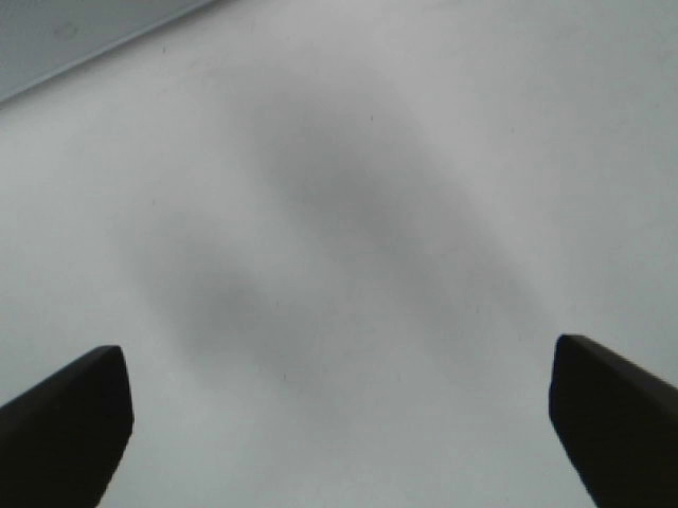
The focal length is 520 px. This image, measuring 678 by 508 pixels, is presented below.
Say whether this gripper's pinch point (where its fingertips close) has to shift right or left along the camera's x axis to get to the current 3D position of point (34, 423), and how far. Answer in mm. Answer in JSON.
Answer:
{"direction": "left", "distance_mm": 49}

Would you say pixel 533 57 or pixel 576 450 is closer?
pixel 576 450

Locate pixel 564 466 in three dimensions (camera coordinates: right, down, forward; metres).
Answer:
(0.115, 0.120, 0.268)

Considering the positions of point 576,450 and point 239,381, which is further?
point 239,381

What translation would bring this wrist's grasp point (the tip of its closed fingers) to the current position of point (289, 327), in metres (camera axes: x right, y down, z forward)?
(-0.024, 0.017, 0.143)

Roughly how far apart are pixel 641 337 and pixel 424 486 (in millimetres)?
136

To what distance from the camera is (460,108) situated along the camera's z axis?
277 mm

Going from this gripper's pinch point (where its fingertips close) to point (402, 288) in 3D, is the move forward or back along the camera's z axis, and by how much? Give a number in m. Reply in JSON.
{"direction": "forward", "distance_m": 0.148}

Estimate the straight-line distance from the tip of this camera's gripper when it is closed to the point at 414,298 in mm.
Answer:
153

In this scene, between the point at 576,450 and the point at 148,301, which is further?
the point at 148,301

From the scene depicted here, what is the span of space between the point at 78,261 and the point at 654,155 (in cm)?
30.2

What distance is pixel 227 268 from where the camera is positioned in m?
0.263

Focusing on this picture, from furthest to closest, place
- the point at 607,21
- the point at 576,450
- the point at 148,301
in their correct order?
the point at 607,21 > the point at 148,301 > the point at 576,450

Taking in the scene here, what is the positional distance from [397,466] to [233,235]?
142 millimetres

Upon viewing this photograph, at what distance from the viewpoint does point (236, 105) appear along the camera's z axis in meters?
0.268

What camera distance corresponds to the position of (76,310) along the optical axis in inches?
10.10

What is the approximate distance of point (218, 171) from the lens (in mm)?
266

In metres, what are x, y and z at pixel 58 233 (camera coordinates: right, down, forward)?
(-0.136, 0.001, 0.258)

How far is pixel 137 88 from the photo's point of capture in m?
0.265

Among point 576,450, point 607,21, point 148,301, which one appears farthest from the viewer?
point 607,21

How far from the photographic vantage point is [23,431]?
0.083 metres

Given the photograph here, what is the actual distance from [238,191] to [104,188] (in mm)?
66

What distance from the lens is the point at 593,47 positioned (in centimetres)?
28.4

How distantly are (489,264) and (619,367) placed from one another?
175mm

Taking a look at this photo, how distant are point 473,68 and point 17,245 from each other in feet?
0.810

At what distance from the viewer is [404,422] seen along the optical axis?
265 mm

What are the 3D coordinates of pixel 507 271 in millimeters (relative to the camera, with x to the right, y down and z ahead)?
(89, 21, 273)
